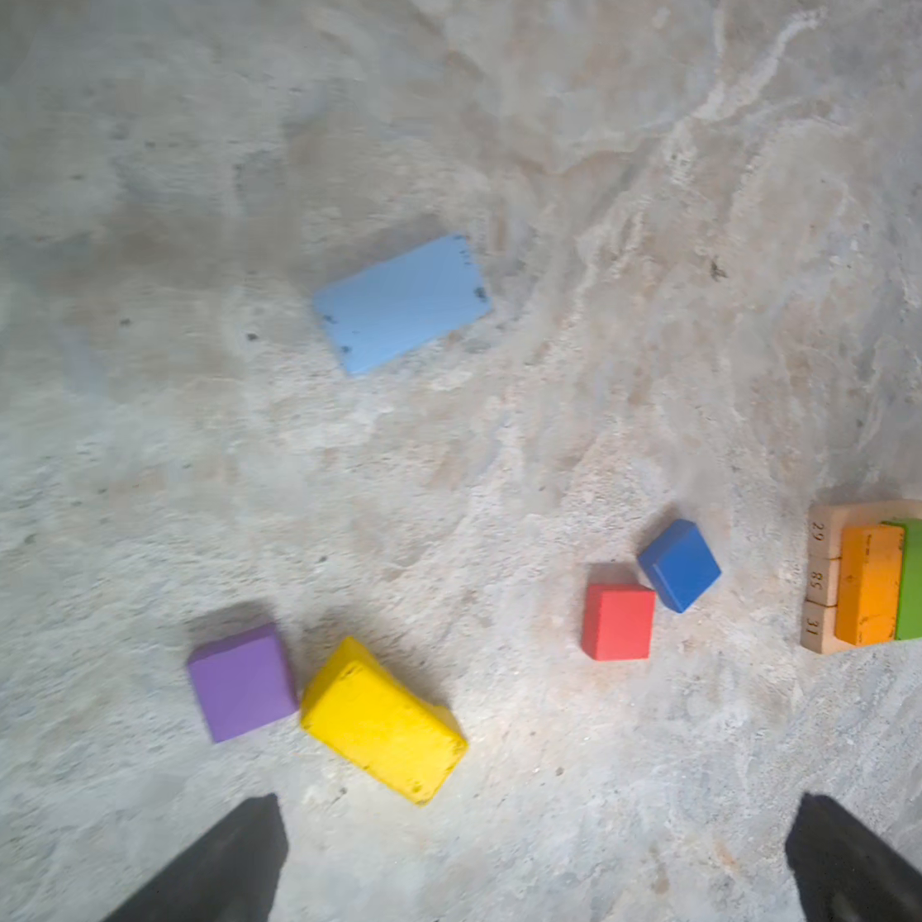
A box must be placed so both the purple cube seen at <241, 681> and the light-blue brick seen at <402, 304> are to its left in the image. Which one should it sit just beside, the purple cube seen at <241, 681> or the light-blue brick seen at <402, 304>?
the light-blue brick

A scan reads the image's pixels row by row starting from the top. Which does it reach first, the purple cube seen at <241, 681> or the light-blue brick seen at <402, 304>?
the light-blue brick

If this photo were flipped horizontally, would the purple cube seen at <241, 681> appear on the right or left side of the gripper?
right

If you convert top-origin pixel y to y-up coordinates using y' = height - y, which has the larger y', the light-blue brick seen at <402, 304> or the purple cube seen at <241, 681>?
the light-blue brick

